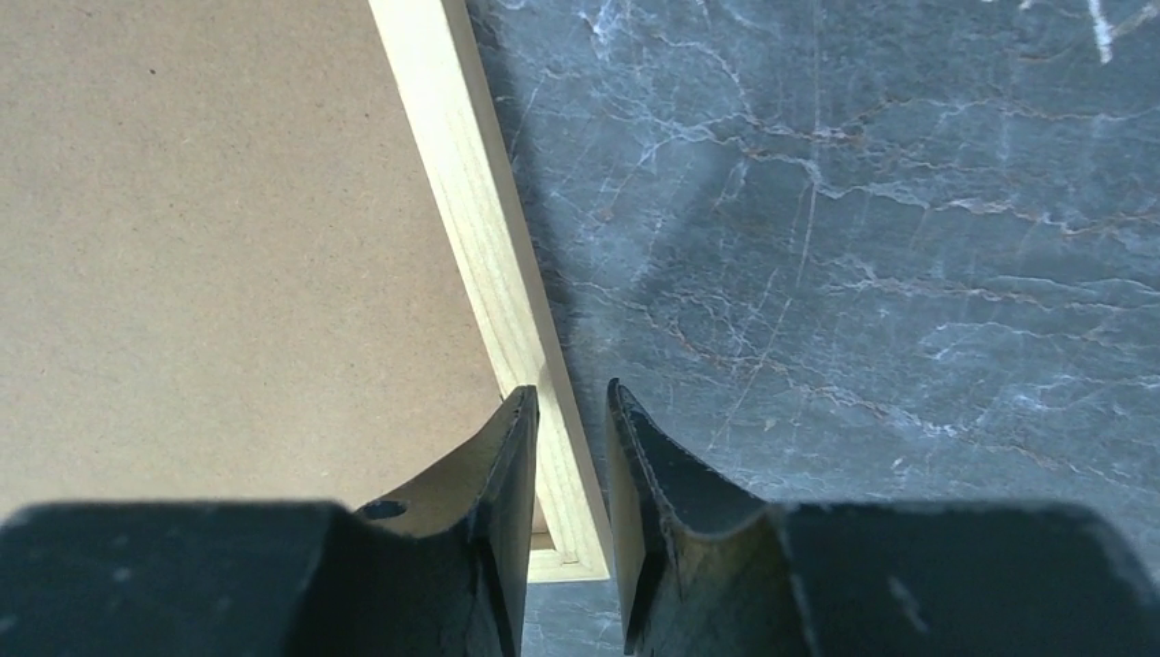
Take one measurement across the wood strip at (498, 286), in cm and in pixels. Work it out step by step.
Actual span ≈ 1.9 cm
Edge pixels: (467, 295), (539, 276)
Span in the image = √((539 - 467)² + (295 - 276)²) = 74 px
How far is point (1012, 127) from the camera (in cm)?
12.7
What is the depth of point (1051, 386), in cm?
15.4
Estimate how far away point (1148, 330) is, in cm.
14.4
